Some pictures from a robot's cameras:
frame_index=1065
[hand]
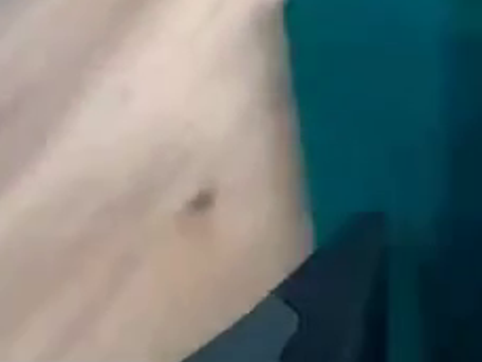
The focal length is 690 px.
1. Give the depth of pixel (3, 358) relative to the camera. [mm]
116
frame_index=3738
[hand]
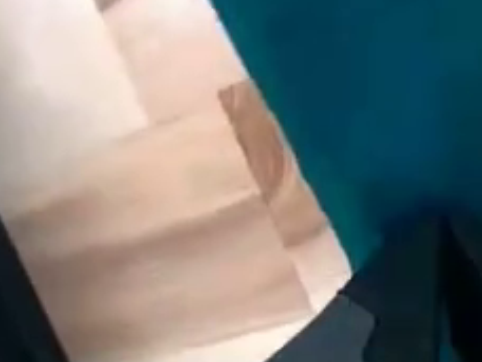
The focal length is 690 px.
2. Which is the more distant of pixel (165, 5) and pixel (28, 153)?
pixel (28, 153)
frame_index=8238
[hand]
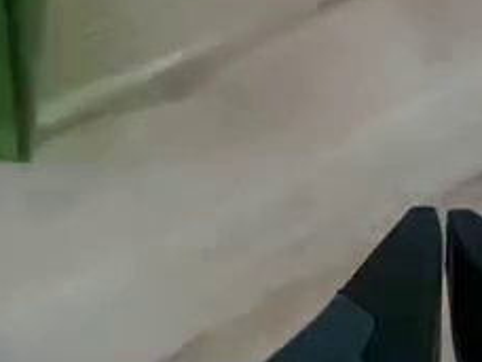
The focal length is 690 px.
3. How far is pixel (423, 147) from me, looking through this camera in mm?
220
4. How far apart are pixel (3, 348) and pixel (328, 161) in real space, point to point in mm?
112
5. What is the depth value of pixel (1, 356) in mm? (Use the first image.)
116
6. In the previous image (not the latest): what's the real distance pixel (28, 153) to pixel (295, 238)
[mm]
66
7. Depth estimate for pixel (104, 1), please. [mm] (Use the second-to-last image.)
139
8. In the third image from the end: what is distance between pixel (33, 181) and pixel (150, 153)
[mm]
18
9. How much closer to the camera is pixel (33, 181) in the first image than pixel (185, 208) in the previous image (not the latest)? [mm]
26
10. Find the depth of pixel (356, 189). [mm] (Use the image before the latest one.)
113
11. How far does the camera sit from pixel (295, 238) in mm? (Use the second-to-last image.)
132
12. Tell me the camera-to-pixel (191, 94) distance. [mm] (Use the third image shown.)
220
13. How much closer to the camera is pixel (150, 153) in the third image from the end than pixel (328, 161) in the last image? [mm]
100
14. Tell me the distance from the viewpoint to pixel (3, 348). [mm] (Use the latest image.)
227
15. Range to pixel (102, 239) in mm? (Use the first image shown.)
120
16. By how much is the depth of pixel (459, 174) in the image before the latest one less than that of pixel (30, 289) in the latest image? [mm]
123
